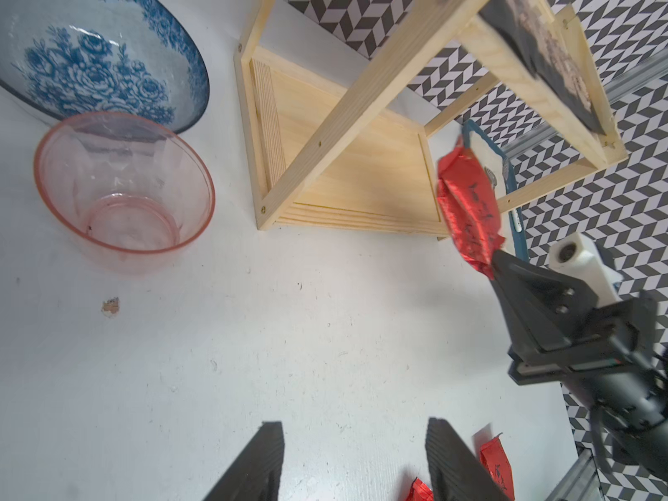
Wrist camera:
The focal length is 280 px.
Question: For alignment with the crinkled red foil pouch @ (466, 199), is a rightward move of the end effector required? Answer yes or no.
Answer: Yes

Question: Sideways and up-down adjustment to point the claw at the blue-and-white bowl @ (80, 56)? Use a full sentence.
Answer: To line the gripper up with the blue-and-white bowl, it should move 18 centimeters to the left and 12 centimeters up.

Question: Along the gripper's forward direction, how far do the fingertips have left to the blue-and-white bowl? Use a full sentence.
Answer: Moving straight along its axis, the tool tip reaches the level of the blue-and-white bowl after 18 centimeters.

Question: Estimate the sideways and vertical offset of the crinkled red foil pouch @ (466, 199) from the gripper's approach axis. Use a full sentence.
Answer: To center the crinkled red foil pouch @ (466, 199) on the tool axis, the gripper moves 9 centimeters to the right and 4 centimeters up.

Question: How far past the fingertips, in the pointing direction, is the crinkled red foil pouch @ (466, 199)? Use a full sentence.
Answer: Depth-wise, along the approach, the crinkled red foil pouch @ (466, 199) lies in front of the fingers by 14 centimeters.

